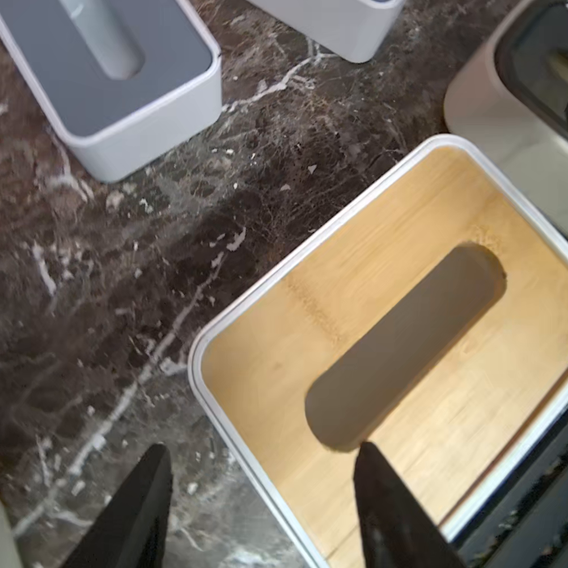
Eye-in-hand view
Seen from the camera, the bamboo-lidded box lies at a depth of 174 millimeters.
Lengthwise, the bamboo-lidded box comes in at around 180 millimeters.
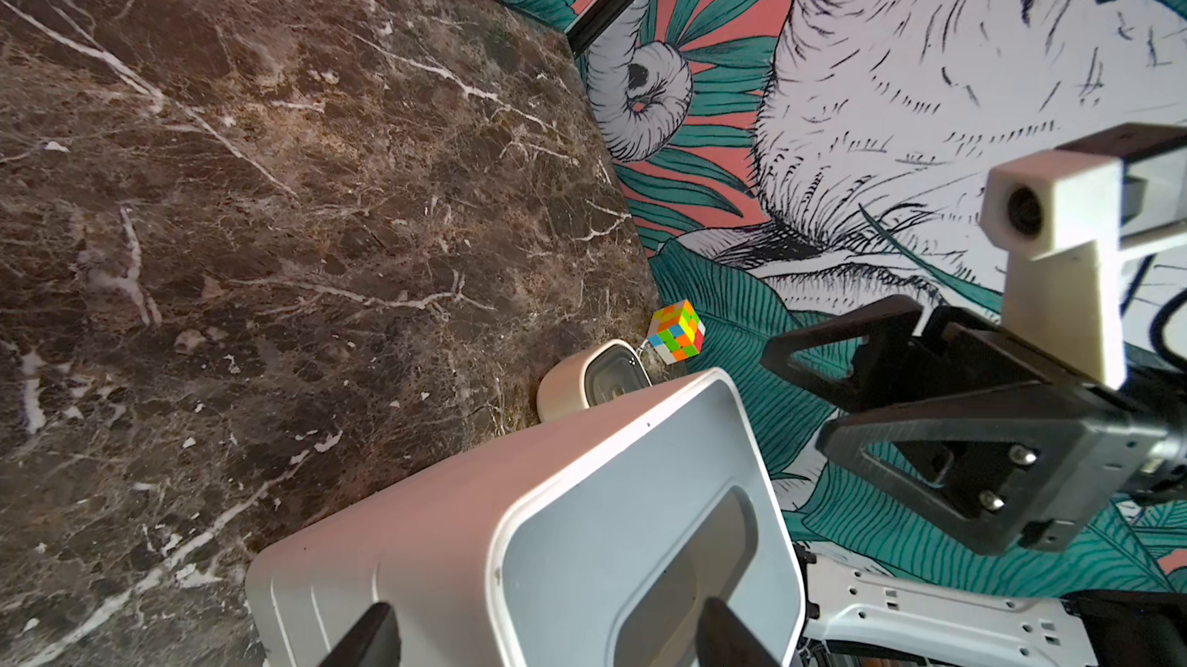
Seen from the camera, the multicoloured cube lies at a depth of 637 millimeters.
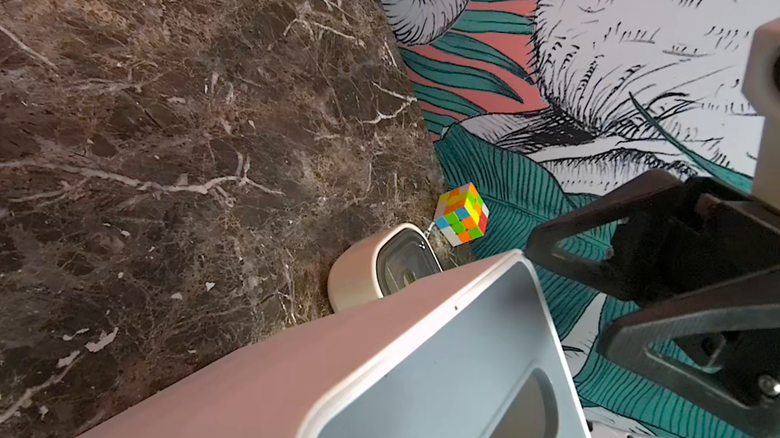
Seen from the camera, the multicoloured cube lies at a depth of 631 millimeters.
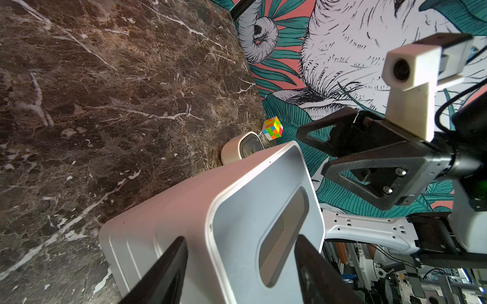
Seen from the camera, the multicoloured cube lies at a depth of 627 millimeters.
